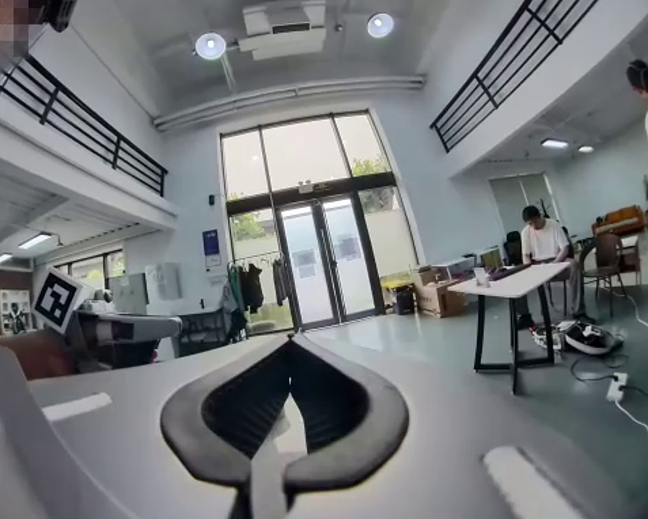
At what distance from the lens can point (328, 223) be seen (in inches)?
146.99

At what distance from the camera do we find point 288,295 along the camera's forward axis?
11.015ft

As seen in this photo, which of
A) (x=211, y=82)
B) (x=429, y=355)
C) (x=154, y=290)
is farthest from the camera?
(x=211, y=82)

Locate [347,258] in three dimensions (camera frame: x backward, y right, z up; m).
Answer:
(-3.731, 0.416, 0.010)

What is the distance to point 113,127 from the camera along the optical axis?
1.65 metres

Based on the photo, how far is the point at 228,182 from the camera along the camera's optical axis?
3550 mm

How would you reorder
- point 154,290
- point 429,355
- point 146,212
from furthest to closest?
point 154,290 > point 146,212 > point 429,355

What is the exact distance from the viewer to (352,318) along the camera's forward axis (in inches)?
144.93

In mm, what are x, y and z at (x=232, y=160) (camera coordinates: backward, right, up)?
(-3593, -1808, 1985)

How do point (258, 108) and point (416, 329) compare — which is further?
point (258, 108)

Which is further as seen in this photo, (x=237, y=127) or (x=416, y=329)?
(x=237, y=127)

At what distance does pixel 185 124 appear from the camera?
303.0 cm

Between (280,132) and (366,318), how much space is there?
4066 mm

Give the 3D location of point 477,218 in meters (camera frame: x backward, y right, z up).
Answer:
(-3.774, 3.174, 0.765)

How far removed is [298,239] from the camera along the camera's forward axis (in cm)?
366.8

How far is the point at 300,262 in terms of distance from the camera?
11.982 ft

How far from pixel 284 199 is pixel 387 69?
4.04 meters

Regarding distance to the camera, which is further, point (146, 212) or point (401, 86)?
point (401, 86)

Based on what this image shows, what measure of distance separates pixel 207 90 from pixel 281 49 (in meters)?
1.97

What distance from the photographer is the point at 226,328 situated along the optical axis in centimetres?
301.3

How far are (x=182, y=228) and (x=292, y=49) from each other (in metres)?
3.89

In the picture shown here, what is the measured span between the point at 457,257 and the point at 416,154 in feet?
7.07

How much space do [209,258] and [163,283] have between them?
875 millimetres
